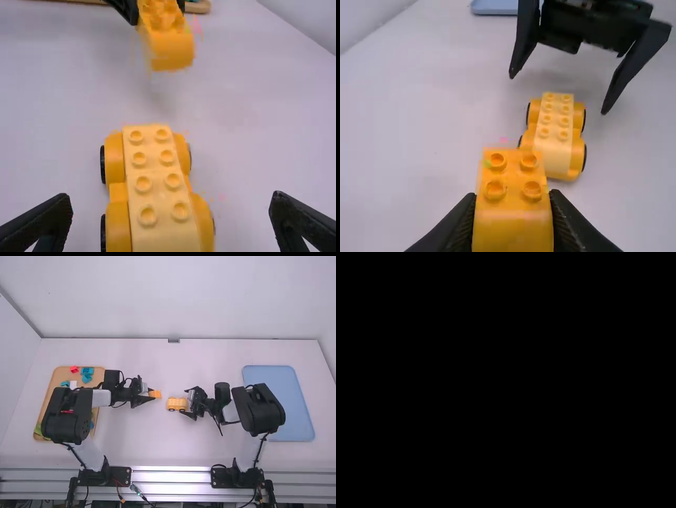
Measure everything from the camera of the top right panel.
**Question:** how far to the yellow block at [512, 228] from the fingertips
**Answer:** 1.6 cm

